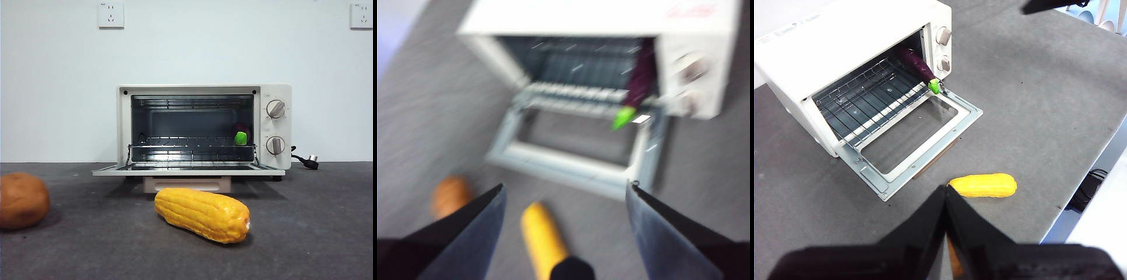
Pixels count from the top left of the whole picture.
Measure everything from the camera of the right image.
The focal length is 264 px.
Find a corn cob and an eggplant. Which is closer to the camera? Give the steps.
Corn cob: pixel (982, 186), depth ~ 49.6 cm
Eggplant: pixel (918, 68), depth ~ 58.1 cm
Depths: 49.6 < 58.1
Answer: corn cob
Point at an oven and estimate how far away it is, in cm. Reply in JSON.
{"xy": [842, 41], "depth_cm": 49.0}
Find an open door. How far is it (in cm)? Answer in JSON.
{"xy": [912, 141], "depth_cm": 60.9}
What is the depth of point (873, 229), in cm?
50.1
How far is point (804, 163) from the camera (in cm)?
58.6
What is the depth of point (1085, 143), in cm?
59.2
